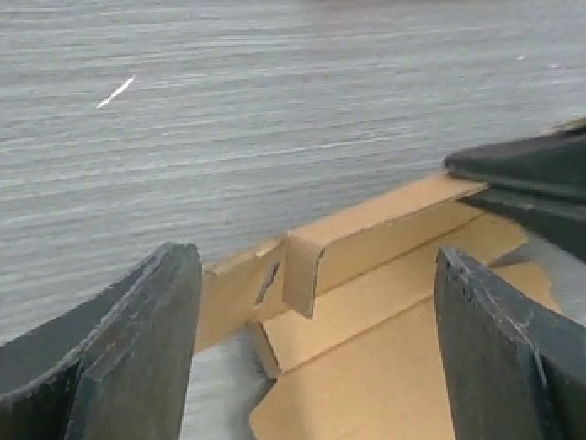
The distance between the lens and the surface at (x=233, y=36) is fourteen inches.
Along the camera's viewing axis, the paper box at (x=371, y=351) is twelve inches out.
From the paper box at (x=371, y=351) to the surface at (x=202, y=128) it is five inches.
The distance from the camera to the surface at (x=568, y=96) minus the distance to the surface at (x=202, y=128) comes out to two inches.
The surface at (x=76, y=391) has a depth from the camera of three inches.
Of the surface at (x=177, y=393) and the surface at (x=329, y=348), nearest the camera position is the surface at (x=177, y=393).
